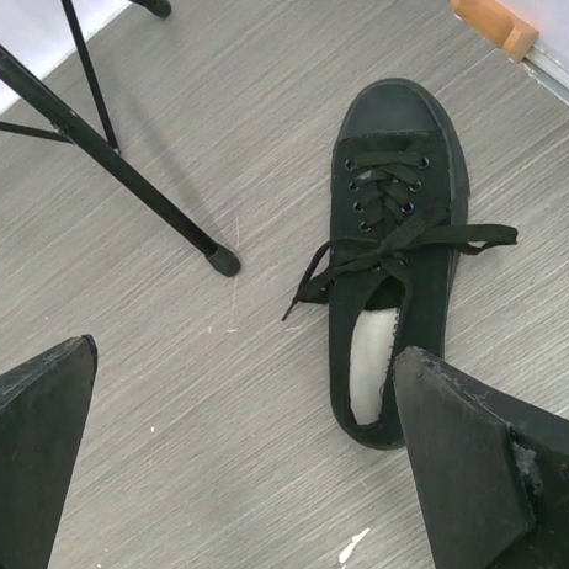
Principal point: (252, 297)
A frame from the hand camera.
**Question:** Report the 3D vector pointing from the gripper's fingertips to the shoe. Axes: x right, y down, z forward. Units: millimeters.
**Answer:** [88, -52, 150]

**Question:** Suppose the camera sits at the origin with axes x right, y down, z forward. Where, in millimeters, is the pale insole?
**Answer:** [77, 14, 327]

